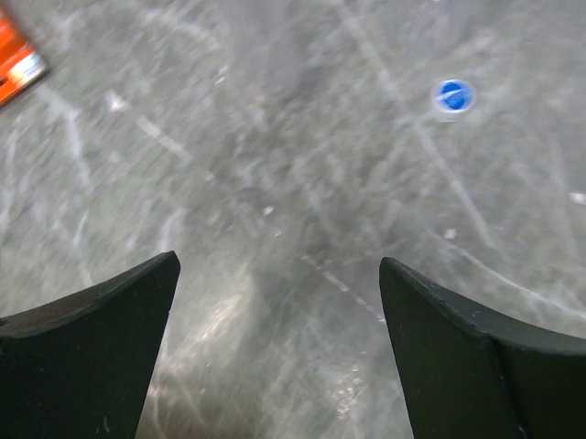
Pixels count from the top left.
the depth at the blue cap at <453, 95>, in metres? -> 0.294 metres
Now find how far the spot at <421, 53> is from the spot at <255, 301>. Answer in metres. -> 0.249 metres
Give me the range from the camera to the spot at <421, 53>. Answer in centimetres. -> 30.3 centimetres
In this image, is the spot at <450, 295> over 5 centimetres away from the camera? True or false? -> True
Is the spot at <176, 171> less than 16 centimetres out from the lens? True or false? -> False
